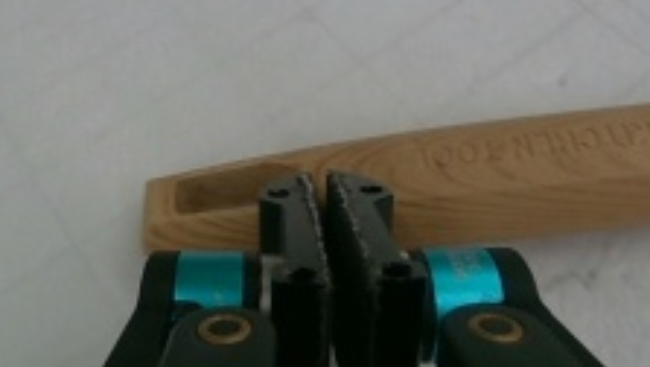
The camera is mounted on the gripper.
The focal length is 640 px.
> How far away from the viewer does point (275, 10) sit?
approx. 147mm
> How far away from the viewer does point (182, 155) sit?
approx. 126mm
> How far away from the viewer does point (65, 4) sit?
approx. 148mm
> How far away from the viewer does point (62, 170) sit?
approx. 125mm
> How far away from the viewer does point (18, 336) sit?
approx. 108mm
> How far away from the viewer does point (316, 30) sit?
approx. 144mm
